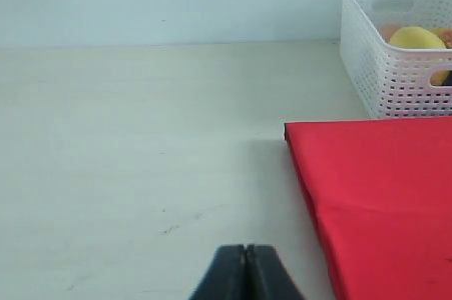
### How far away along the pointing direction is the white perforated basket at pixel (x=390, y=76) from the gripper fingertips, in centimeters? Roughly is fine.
35 centimeters.

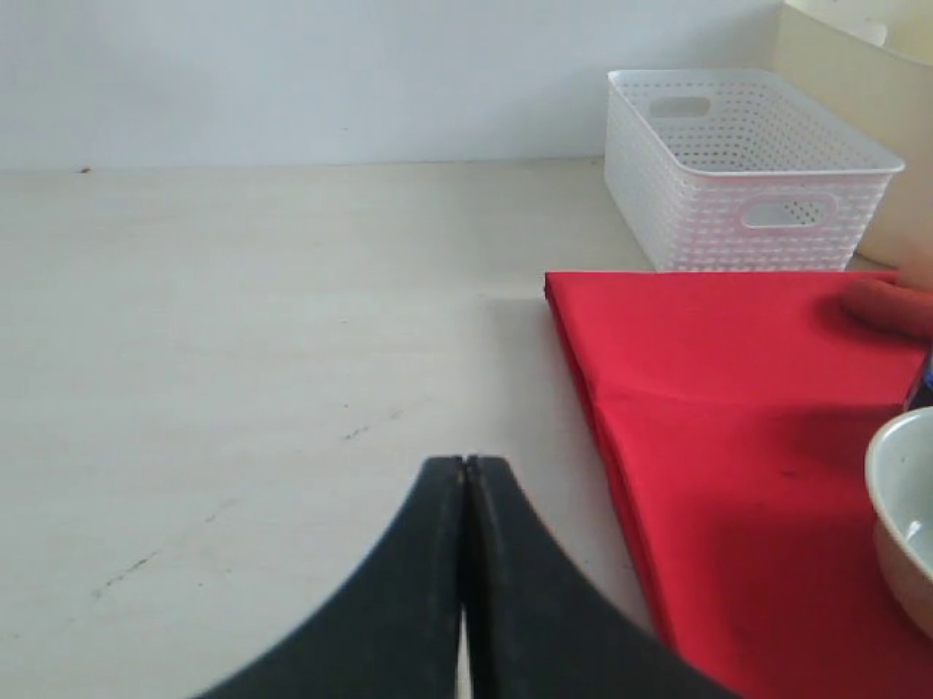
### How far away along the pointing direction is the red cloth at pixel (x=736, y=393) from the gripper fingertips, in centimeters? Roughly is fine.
25 centimeters.

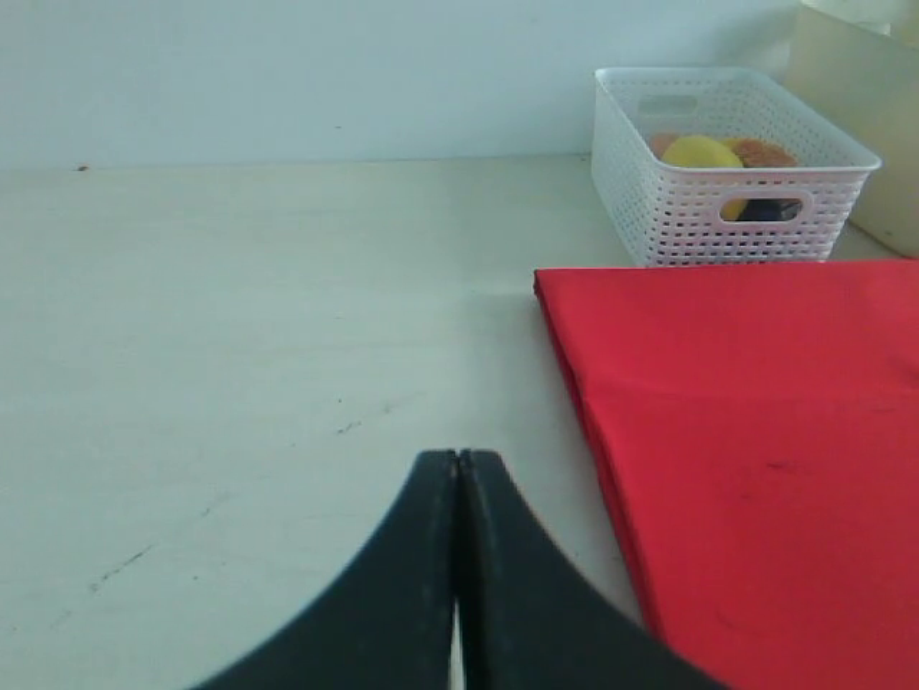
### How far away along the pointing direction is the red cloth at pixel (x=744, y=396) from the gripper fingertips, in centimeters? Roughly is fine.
24 centimeters.

